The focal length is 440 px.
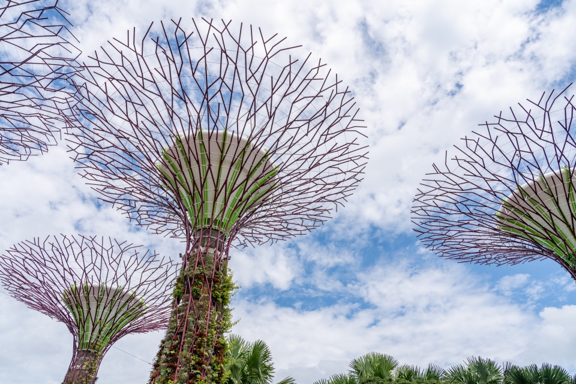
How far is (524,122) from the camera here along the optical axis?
1312cm

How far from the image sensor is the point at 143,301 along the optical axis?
22.6m

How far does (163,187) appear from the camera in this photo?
14.6 m

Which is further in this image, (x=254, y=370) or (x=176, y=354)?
(x=254, y=370)

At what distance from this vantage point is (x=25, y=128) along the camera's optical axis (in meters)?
12.4

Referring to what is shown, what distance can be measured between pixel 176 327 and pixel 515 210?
1240 centimetres

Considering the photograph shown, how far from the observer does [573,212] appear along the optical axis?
579 inches

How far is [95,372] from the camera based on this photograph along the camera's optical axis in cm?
2134

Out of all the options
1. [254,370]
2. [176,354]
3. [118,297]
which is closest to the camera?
[176,354]

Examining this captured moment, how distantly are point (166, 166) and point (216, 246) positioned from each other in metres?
3.06

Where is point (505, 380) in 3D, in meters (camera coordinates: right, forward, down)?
(7.17, 14.52, 6.20)

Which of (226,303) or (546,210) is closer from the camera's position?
(226,303)

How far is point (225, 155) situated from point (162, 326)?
14.0 metres

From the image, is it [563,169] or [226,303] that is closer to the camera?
[226,303]

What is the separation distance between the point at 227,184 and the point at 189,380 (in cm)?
582

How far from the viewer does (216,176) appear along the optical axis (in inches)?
545

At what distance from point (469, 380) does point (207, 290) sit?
965cm

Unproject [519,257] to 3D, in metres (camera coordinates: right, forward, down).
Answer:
(9.68, 18.38, 2.72)

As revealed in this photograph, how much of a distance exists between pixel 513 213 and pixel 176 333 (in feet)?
41.0

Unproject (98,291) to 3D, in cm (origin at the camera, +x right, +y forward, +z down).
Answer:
(-945, 2197, 496)

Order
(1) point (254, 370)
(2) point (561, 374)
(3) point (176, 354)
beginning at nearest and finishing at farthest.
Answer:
(3) point (176, 354) → (2) point (561, 374) → (1) point (254, 370)

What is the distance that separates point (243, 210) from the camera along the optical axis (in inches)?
562

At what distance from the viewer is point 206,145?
1398cm
